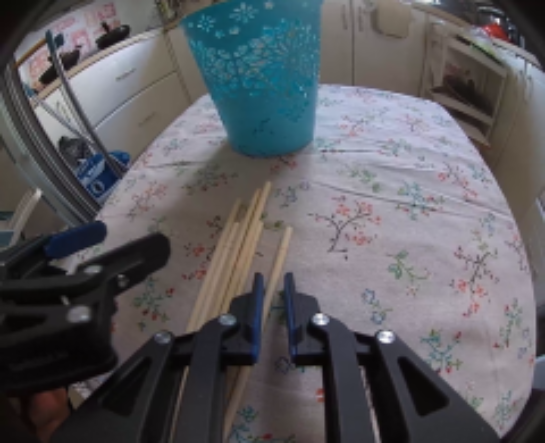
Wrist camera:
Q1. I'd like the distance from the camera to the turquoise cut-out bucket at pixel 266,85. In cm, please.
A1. 14.1

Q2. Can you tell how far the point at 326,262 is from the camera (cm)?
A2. 13.5

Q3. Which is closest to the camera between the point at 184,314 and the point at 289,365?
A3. point at 289,365

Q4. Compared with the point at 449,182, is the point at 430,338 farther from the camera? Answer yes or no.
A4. No.

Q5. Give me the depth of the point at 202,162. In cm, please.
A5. 22.1

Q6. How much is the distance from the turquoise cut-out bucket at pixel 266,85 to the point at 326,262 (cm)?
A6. 14.4

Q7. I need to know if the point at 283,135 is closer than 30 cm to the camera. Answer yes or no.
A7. Yes.

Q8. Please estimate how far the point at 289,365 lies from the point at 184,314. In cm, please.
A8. 7.5

